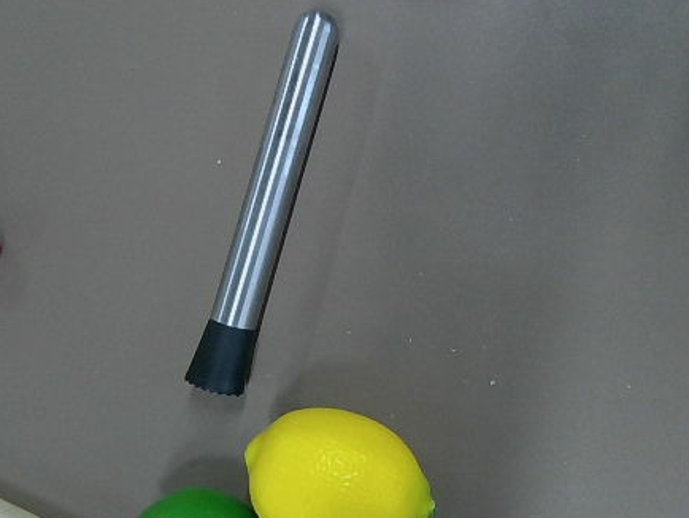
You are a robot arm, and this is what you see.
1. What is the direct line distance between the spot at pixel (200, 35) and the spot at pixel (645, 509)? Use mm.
340 mm
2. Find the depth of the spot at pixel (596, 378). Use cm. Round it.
36 cm
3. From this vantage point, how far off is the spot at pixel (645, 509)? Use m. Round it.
0.35 m
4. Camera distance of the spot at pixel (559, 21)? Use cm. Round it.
37 cm
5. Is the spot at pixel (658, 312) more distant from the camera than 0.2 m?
Yes
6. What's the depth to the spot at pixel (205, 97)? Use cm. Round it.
41 cm
